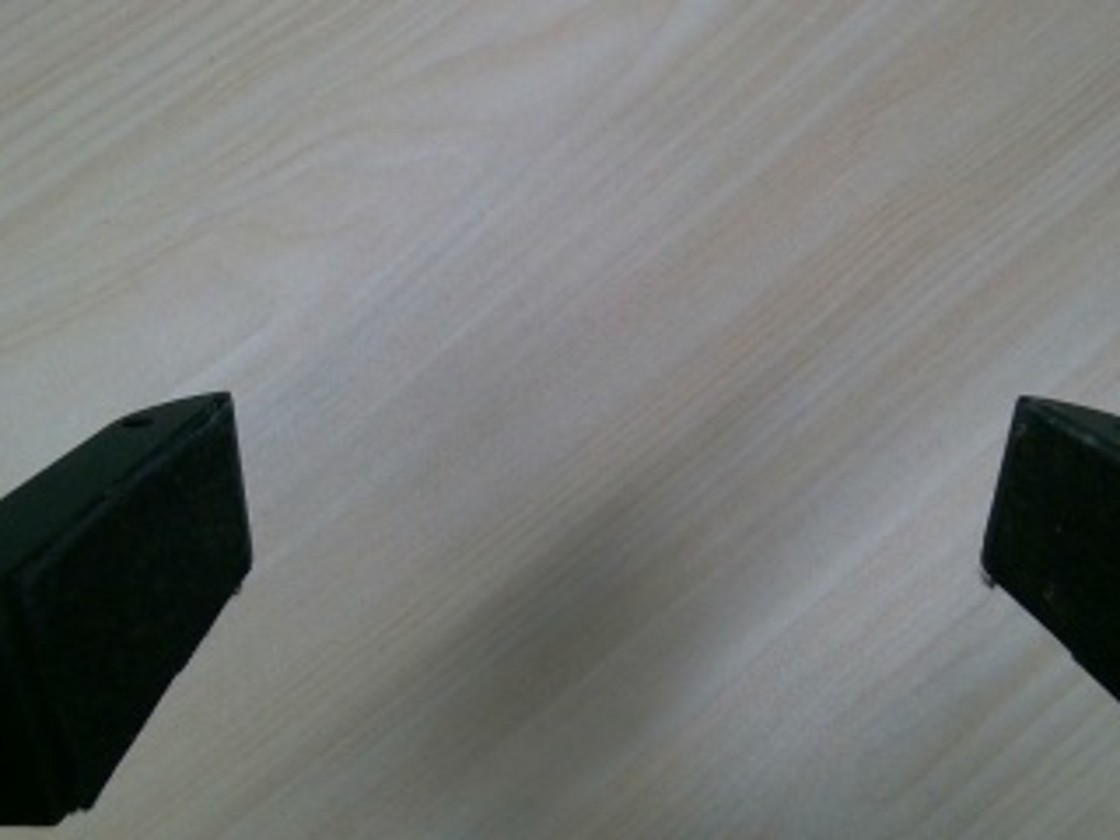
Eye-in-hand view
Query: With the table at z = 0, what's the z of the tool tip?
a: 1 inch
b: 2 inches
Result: b: 2 inches
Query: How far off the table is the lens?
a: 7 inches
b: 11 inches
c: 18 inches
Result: a: 7 inches
